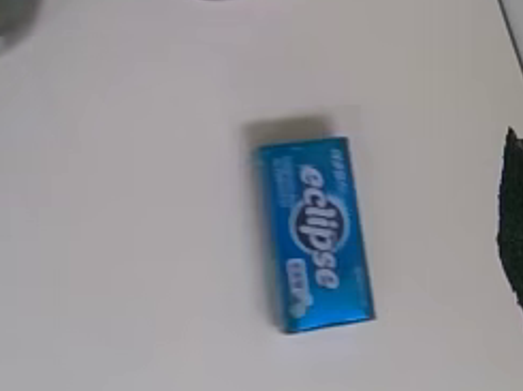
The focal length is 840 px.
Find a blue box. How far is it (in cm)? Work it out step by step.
Position in the image: (310, 212)
Opposite edges: (300, 142), (328, 325)
Size in pixels = √((328 - 300)² + (325 - 142)²) = 185 px
Real size ≈ 7.5 cm
Depth = focal length · real size / size in pixels = 840 · 7.5 / 185 = 34.1 cm
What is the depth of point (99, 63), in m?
0.358
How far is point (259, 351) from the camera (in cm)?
35.2
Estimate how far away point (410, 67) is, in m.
0.390
